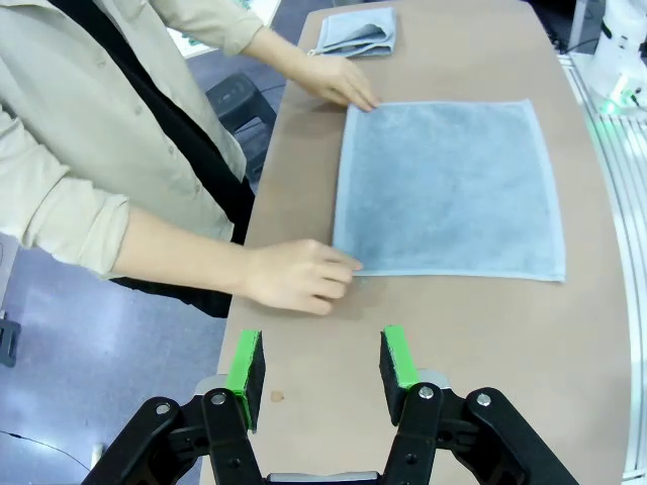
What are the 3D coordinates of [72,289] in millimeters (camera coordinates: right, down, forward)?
(-1576, 253, 1935)

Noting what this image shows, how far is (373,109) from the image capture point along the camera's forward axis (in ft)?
2.10

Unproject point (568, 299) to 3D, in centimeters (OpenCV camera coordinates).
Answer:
(33.7, 6.9, 42.0)

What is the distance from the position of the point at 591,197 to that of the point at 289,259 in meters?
0.47

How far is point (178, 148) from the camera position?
1.690 feet

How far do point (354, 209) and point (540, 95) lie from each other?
42.8 centimetres

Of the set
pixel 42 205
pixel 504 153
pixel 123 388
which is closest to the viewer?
pixel 42 205

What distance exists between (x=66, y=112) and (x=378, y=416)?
0.54 m

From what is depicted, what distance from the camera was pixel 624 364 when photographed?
0.36 meters

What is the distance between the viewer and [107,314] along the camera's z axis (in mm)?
1769

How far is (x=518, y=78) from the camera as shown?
59.1 centimetres

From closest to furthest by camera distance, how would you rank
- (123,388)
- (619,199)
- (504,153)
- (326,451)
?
(326,451) → (504,153) → (619,199) → (123,388)

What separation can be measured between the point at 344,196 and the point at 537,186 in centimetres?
31.1

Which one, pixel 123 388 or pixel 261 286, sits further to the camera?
pixel 123 388

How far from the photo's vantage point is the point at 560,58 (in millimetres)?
752

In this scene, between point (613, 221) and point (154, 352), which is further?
point (154, 352)

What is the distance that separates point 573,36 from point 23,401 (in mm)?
4143

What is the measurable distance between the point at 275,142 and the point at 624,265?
0.71 meters

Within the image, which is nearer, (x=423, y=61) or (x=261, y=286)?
(x=261, y=286)

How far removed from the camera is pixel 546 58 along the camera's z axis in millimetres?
596

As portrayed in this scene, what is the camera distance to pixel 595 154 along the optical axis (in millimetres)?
487

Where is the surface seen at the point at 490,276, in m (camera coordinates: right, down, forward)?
(0.232, 0.037, 0.466)

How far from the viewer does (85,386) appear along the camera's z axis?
64.05 inches
